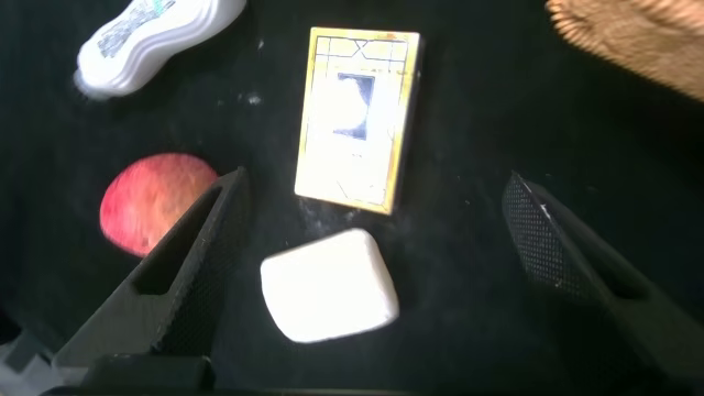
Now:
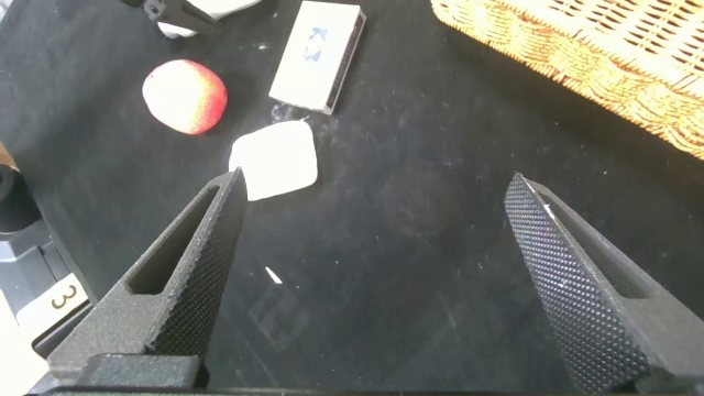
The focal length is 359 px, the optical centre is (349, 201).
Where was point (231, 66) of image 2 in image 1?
[213, 134]
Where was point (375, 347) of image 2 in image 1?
out of view
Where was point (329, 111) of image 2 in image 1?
[393, 209]
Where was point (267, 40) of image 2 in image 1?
[259, 87]
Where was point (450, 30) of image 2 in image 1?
[587, 59]
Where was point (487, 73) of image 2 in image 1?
[666, 136]
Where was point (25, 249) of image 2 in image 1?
[24, 363]
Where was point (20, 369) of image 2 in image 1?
out of view
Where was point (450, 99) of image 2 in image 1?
[599, 182]
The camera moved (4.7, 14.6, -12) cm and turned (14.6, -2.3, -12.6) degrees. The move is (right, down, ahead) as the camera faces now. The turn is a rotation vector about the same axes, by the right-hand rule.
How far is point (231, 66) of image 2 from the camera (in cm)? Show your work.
Match in image 1: (213, 134)
Lens distortion: small
Without the rotation = (213, 134) rotated by (-14.6, 2.3, 12.6) degrees = (240, 200)
Parallax in y = 200 - 66 = 134 px
Pixels from centre = 200 - 201 = -1 px
Depth = (focal length * move down - pixels from centre * move ahead) / parallax = (359 * 14.6 - (-1) * (-12)) / 134 = (5241.4 - 12) / 134 = 5229.4 / 134 = 39.0 cm
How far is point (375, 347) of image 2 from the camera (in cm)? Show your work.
Match in image 1: out of view, so can't triangulate
Depth by eye: about 28.3 cm
